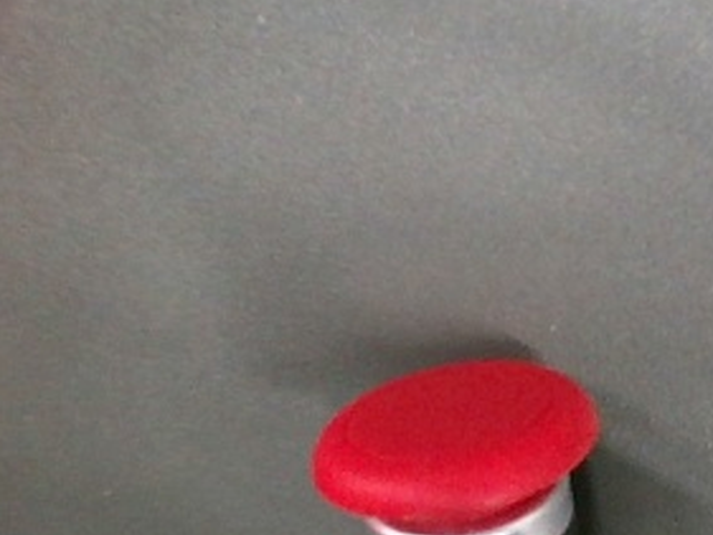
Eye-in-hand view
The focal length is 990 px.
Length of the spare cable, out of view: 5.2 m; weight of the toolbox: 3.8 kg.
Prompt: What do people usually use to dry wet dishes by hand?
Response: A dish towel

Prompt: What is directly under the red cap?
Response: A whitish base

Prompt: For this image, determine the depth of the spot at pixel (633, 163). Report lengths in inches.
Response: 5.3

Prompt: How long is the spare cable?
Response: 5.2 m

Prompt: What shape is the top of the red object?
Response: A rounded oval

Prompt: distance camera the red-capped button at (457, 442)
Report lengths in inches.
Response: 4.7

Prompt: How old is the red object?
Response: Can't tell from the photo

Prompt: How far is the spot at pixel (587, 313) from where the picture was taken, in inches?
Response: 5.5

